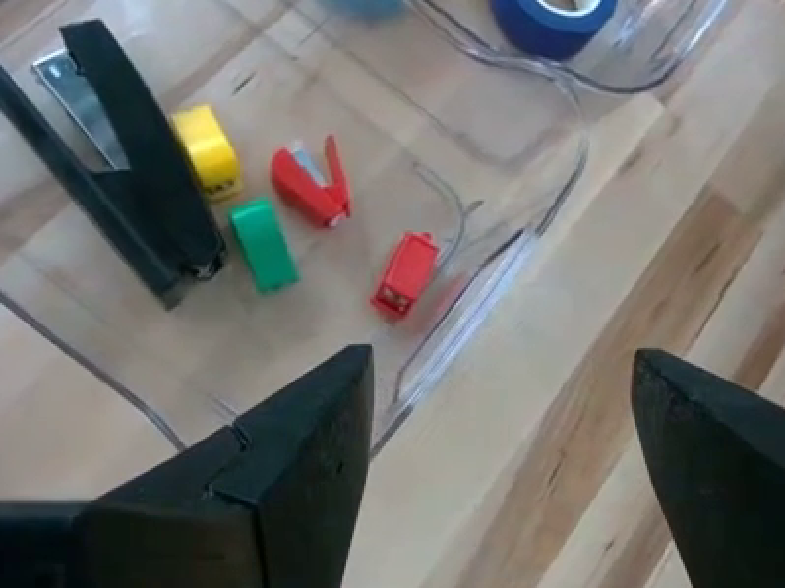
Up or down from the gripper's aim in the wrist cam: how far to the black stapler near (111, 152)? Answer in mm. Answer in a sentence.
You need 15 millimetres up.
